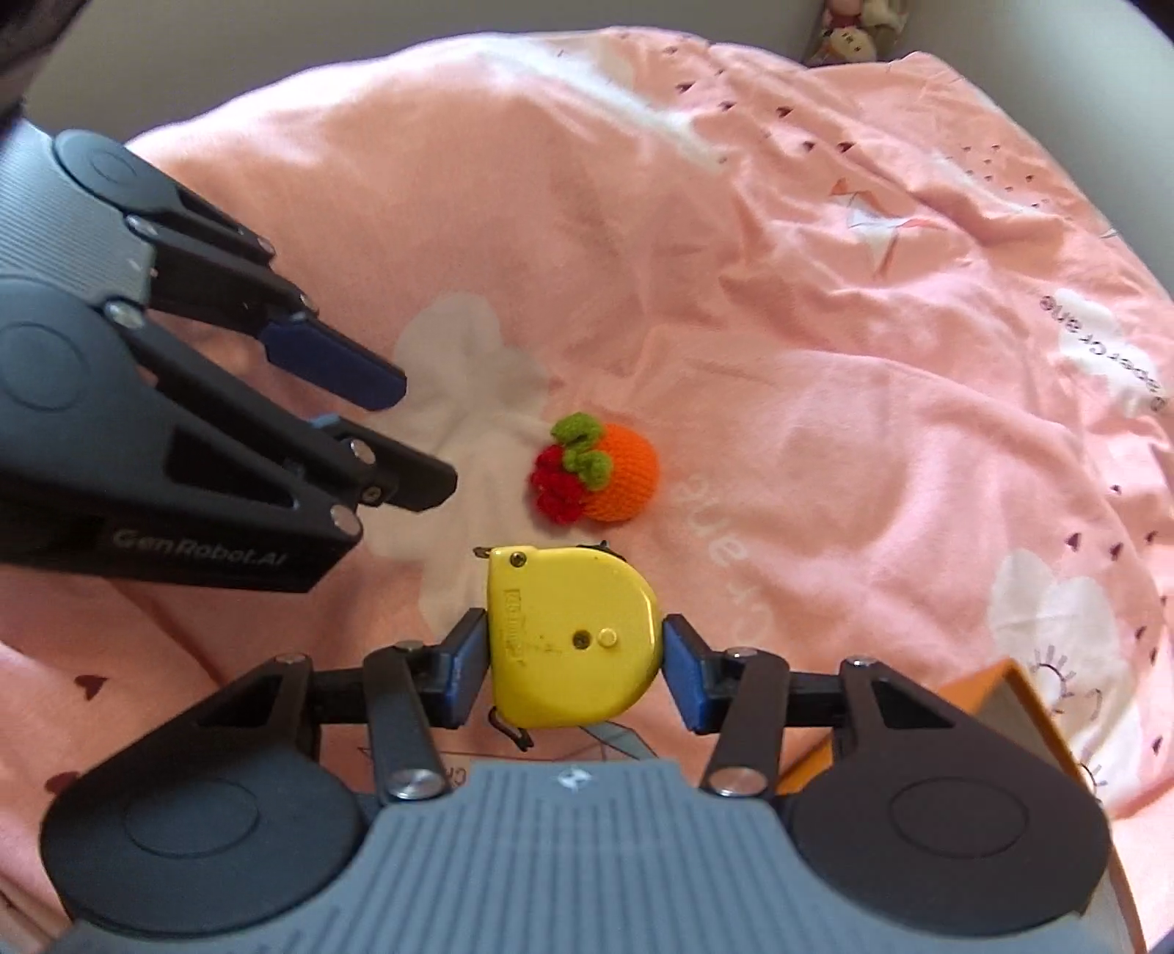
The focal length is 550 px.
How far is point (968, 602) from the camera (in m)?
0.226
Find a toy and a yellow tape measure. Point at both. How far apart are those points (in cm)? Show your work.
Toy: pixel (601, 472), depth ≈ 21.4 cm
Yellow tape measure: pixel (572, 614), depth ≈ 14.2 cm
Gap in the image plane ≈ 4.1 cm
Depth gap = 21.4 - 14.2 = 7.2 cm
Total distance = sqrt(gap in the image plane^2 + depth gap^2) = sqrt(4.1^2 + 7.2^2) = 8.3 cm
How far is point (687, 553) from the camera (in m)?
0.232
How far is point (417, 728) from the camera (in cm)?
7.0
